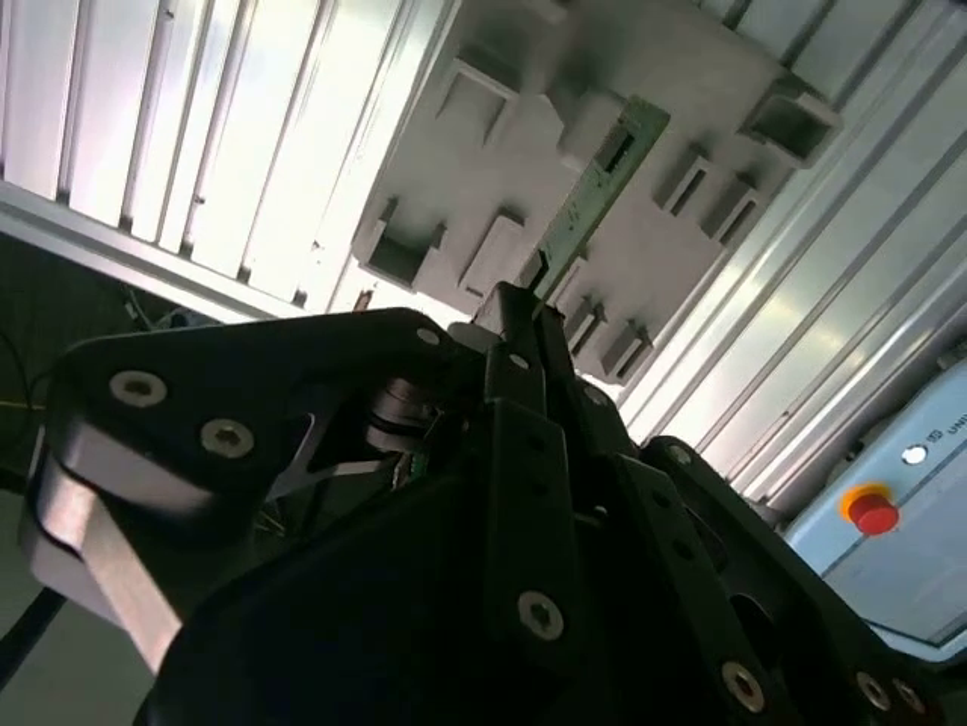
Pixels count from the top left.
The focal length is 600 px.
### How wide does the red button @ (874, 515) measure in centimeters?
2.9cm

### Checking: how far is the red button @ (874, 515) from my camera right now in centimeters?
41.6cm

